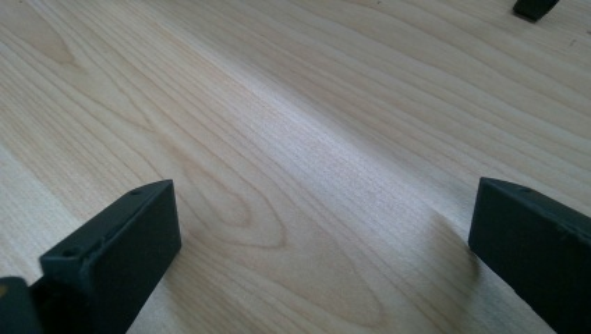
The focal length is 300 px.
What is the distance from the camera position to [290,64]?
132mm

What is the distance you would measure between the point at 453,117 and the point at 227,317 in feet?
0.36

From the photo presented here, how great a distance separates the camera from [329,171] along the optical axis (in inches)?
4.34

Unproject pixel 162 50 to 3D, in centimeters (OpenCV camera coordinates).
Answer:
(-5.9, -5.1, 13.3)

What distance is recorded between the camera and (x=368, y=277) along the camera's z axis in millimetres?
95

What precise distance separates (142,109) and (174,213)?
0.198 feet

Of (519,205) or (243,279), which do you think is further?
(243,279)

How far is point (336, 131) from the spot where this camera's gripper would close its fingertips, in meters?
0.02

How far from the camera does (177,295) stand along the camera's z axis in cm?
9.1

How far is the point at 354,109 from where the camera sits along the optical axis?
12.3 centimetres

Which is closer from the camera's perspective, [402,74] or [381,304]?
[381,304]

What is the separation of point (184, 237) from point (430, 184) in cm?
8.7

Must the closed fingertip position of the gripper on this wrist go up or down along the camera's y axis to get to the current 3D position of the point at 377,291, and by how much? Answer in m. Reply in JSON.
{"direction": "down", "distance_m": 0.032}

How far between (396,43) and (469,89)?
0.124 ft

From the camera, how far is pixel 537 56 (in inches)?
5.46

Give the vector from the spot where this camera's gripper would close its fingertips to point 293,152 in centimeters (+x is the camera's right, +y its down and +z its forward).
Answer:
(-0.9, -1.2, 0.1)

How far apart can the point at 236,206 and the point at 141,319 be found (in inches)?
1.68

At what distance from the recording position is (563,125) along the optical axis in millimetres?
122

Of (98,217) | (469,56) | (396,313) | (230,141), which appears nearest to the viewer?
(98,217)

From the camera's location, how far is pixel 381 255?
0.321ft

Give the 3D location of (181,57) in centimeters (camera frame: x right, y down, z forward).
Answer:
(-4.9, -4.8, 13.2)

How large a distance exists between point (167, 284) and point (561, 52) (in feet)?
0.63

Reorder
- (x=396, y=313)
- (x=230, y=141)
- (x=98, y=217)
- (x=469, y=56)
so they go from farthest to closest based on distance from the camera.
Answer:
(x=469, y=56), (x=230, y=141), (x=396, y=313), (x=98, y=217)

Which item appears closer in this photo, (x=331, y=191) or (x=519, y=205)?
(x=519, y=205)

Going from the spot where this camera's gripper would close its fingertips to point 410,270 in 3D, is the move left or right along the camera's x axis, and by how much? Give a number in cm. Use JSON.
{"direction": "right", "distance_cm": 2.8}

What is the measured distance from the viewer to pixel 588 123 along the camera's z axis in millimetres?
123

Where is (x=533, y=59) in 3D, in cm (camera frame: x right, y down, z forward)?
(10.9, -4.9, 13.8)
